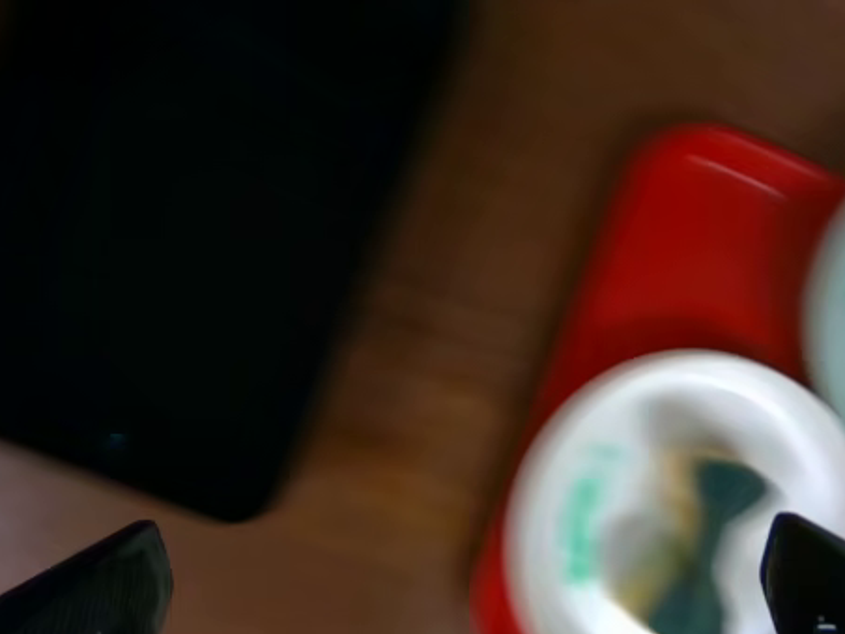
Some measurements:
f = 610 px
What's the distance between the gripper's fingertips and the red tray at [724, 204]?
29.3 cm
